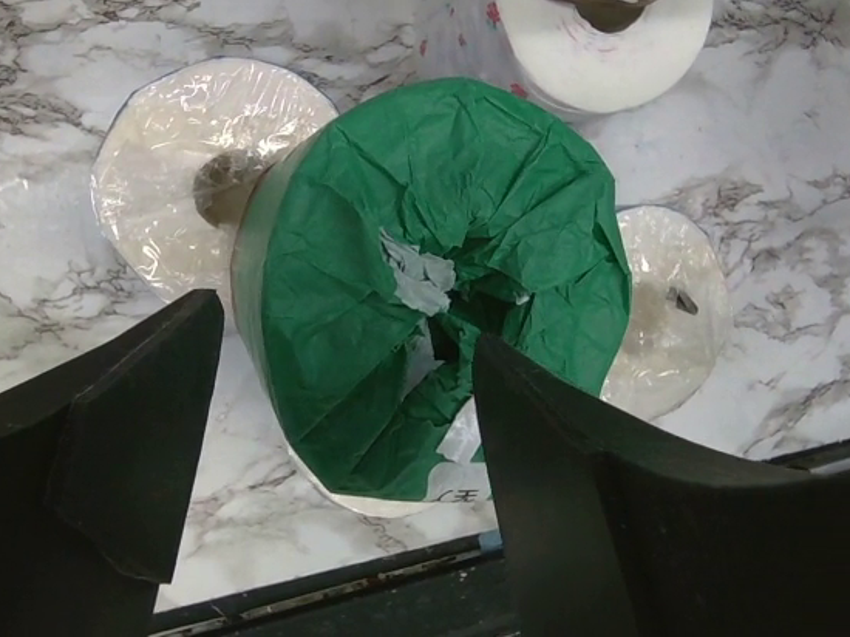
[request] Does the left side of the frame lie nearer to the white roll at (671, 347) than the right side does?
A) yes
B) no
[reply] B) no
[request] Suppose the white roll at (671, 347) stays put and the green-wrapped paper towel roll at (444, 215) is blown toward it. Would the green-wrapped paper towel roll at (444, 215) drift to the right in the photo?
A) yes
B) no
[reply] A) yes
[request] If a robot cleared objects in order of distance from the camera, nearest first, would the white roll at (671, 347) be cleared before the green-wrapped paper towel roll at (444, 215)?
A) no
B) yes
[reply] A) no
